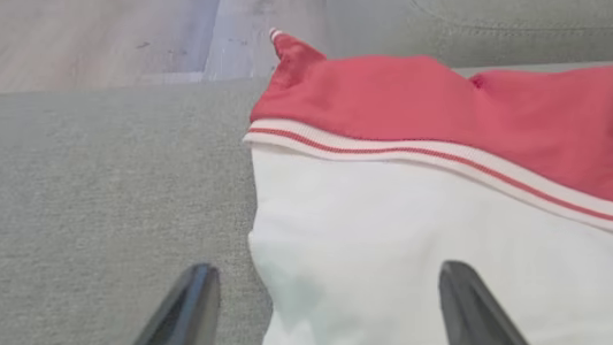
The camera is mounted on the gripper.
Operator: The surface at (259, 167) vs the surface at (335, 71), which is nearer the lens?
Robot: The surface at (259, 167)
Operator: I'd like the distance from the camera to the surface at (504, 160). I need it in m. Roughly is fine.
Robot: 0.21 meters
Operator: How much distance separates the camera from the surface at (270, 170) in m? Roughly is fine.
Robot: 0.21 meters
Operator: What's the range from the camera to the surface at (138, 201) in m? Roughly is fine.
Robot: 0.23 meters
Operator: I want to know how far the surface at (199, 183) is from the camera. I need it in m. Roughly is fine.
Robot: 0.24 meters
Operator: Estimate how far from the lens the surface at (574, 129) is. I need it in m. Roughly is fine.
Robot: 0.21 meters
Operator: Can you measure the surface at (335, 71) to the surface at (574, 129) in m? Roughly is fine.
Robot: 0.11 meters
